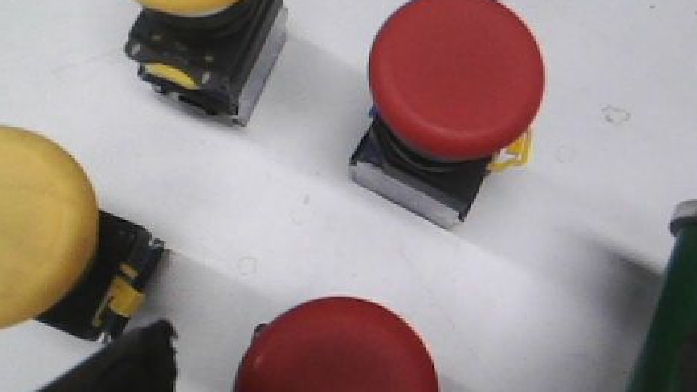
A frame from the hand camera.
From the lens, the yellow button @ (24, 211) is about 136 millimeters away.
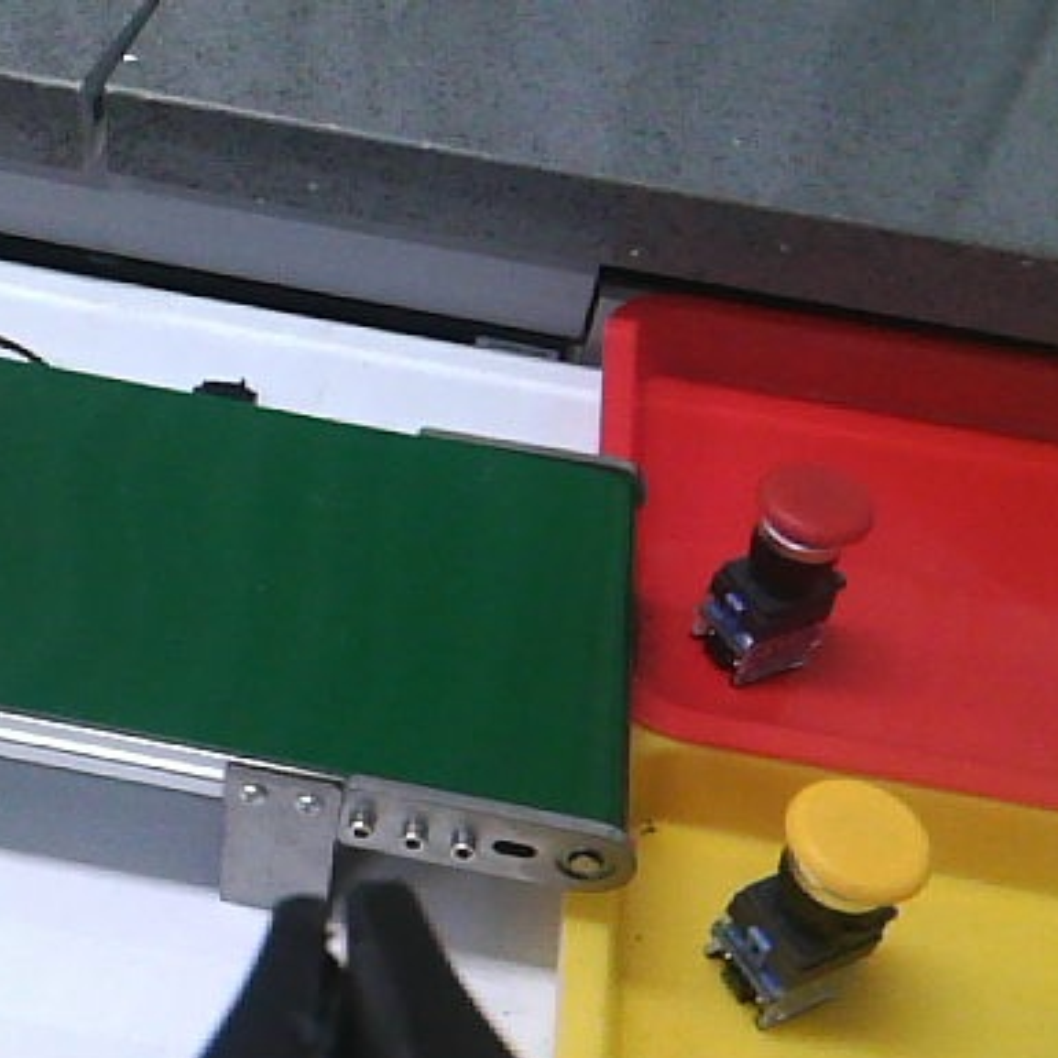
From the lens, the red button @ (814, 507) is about 444 millimeters away.
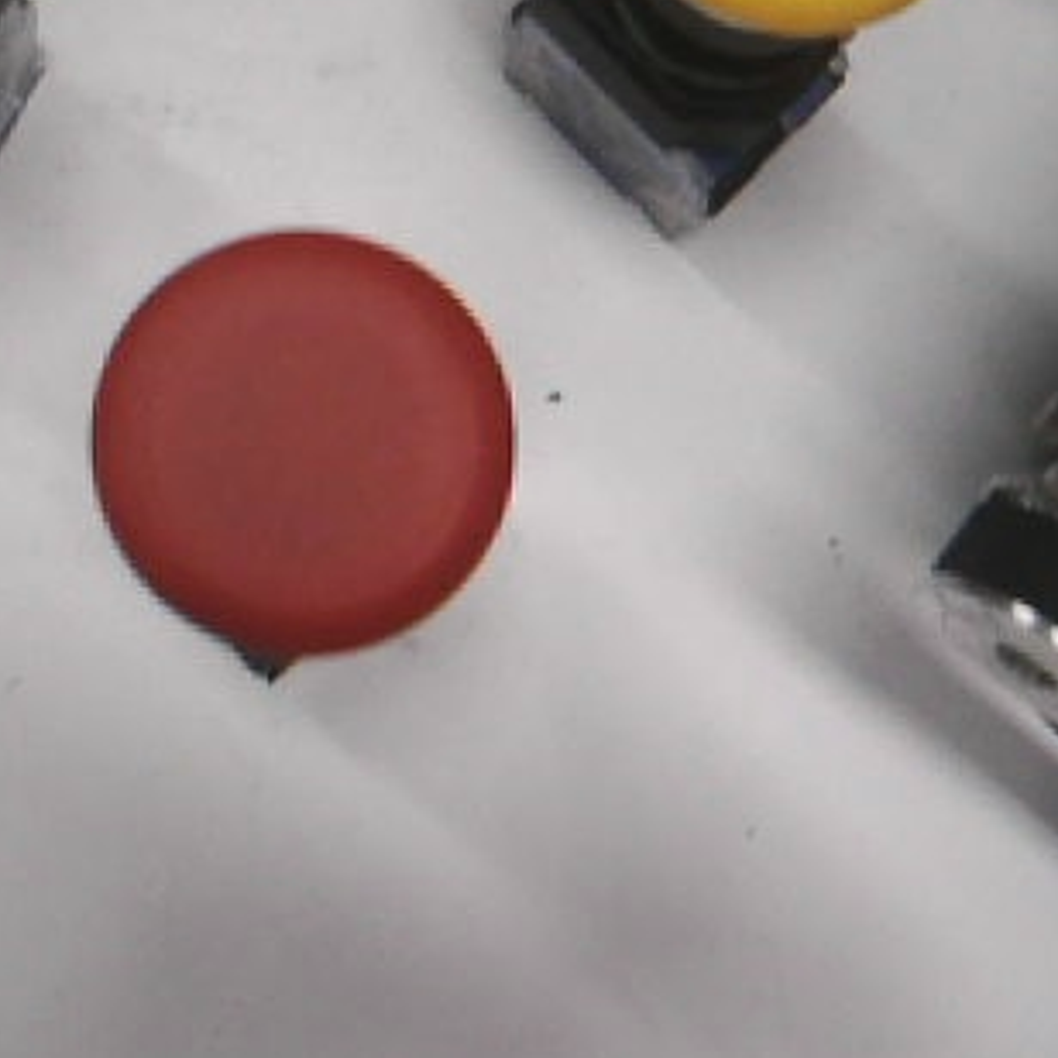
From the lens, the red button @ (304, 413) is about 151 millimeters away.
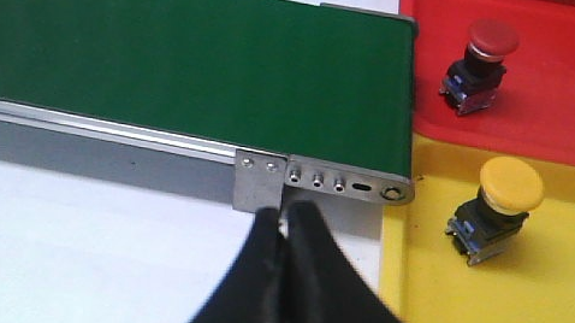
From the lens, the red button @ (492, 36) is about 446 millimeters away.
